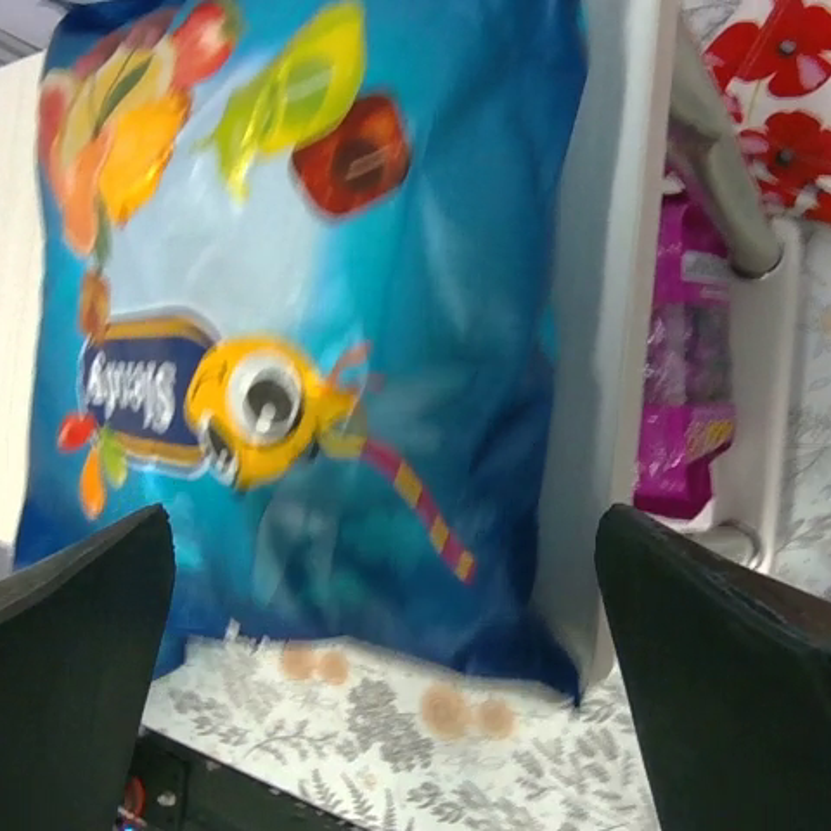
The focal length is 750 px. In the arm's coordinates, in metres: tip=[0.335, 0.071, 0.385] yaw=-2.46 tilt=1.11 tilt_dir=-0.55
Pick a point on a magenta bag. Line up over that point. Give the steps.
Magenta bag: pixel (689, 419)
Going straight down, the gripper lands at: (390, 516)
Gap right in the picture ≈ 0.006 m
Gap up in the picture ≈ 0.045 m
Picture right, in the arm's axes = (cos(yaw), sin(yaw)) = (cos(-2.46), sin(-2.46)) = (-0.777, -0.630)
Picture up, in the arm's axes = (-sin(yaw), cos(yaw)) = (0.630, -0.777)
Move = gap right · picture right + gap up · picture up = 0.006 · (-0.777, -0.630) + 0.045 · (0.630, -0.777) = (0.024, -0.039) m
Goal = tip + move = (0.335, 0.071) + (0.024, -0.039) = (0.359, 0.032) m
Length of the move = √(0.024² + (-0.039)²) = 0.046 m
Lined up before the move (within 0.02 m)? 0.046 ≥ 0.02, so no
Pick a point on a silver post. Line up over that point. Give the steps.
Silver post: pixel (703, 154)
Going straight down, the gripper lands at: (390, 516)
Gap right in the picture ≈ 0.036 m
Gap up in the picture ≈ 0.132 m
Picture right, in the arm's axes = (cos(yaw), sin(yaw)) = (cos(-2.46), sin(-2.46)) = (-0.777, -0.630)
Picture up, in the arm's axes = (-sin(yaw), cos(yaw)) = (0.630, -0.777)
Move = gap right · picture right + gap up · picture up = 0.036 · (-0.777, -0.630) + 0.132 · (0.630, -0.777) = (0.055, -0.125) m
Goal = tip + move = (0.335, 0.071) + (0.055, -0.125) = (0.390, -0.054) m
Length of the move = √(0.055² + (-0.125)²) = 0.137 m
Lined up before the move (within 0.02 m)? 0.137 ≥ 0.02, so no
